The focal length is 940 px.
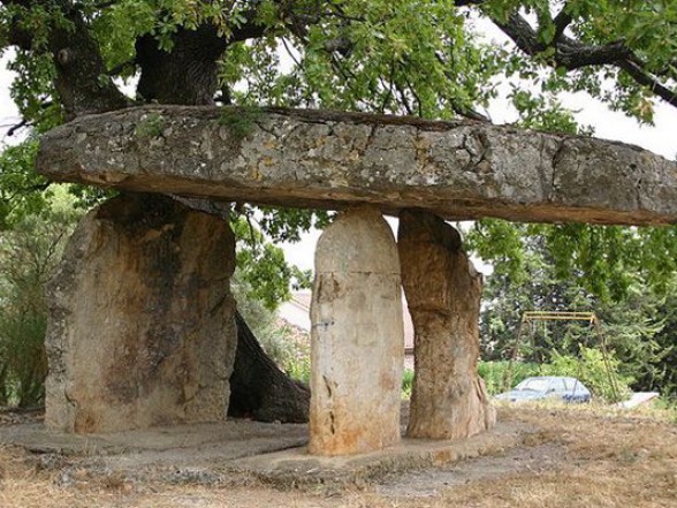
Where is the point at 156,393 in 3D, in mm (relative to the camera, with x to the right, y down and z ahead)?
(-1751, 1337, 9052)

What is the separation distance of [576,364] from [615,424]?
1152 cm

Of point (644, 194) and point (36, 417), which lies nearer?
point (644, 194)

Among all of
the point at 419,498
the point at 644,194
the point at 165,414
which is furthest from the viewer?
the point at 165,414

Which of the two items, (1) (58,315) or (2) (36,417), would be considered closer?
(1) (58,315)

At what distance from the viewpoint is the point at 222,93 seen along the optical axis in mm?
12631

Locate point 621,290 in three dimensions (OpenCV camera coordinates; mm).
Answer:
(3560, 464, 11920)

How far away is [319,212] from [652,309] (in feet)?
59.2

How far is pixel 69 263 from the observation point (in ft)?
27.1

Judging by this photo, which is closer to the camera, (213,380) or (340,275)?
(340,275)

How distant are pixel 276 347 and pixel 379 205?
46.2ft

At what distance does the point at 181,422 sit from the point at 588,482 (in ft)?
14.0

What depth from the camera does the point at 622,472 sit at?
22.8ft

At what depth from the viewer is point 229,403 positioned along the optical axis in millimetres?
10860

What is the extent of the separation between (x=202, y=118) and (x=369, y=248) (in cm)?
163

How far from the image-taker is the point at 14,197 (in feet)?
40.9

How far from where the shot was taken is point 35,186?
12273mm

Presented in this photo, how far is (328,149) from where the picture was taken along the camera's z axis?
22.3ft

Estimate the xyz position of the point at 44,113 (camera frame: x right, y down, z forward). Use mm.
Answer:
(-4017, -1918, 12874)

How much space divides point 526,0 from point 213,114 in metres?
2.73

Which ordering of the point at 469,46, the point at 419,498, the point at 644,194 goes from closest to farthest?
1. the point at 419,498
2. the point at 644,194
3. the point at 469,46

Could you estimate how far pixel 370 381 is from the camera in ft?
23.7

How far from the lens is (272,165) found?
6864 mm
